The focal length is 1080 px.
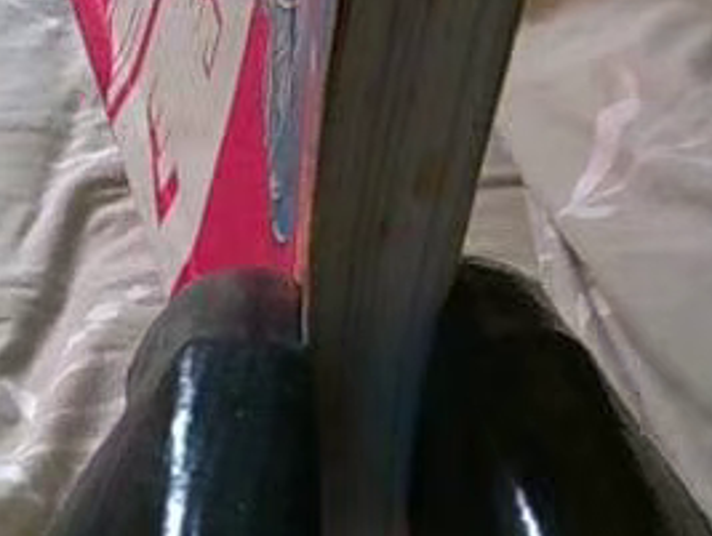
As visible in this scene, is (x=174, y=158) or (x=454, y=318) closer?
(x=454, y=318)

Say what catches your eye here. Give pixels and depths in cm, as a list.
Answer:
- book [353, 25]: 6.6 cm

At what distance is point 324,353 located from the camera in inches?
3.05

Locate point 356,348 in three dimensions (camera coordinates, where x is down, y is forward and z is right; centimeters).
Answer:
(0.6, 7.8, 0.0)

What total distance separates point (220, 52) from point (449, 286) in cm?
7.4

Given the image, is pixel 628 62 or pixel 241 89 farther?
pixel 628 62

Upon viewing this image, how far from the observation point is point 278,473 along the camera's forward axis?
0.064 meters

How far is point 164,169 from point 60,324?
37.0 cm

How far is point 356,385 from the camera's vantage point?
7.9 cm

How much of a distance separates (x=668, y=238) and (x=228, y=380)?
368mm

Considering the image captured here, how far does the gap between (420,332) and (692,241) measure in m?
0.350

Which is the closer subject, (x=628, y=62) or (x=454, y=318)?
(x=454, y=318)

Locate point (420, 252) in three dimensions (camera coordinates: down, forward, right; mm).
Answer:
(-1, 74, 4)

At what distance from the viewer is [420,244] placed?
0.074 m

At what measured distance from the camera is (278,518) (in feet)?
0.203

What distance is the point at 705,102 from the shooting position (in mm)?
452

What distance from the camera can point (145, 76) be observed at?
0.558ft

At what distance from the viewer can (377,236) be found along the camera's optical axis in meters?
0.073
